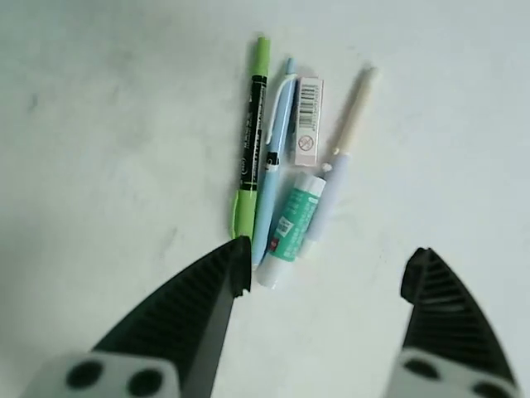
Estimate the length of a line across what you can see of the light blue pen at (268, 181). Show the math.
True span ≈ 14.4 cm
Endpoints: (253, 266), (290, 58)
Apparent span = √((290 − 253)² + (266 − 58)²) = 211 px
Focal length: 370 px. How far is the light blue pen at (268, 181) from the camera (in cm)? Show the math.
Depth = focal length × true span ÷ apparent span = 370 × 14.4 ÷ 211 = 25.3 cm
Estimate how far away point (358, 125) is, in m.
0.267
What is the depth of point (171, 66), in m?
0.242
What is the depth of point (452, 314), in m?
0.092
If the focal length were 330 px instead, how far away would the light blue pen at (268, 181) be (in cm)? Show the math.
Depth = focal length × true span ÷ apparent span = 330 × 14.4 ÷ 211 = 22.5 cm
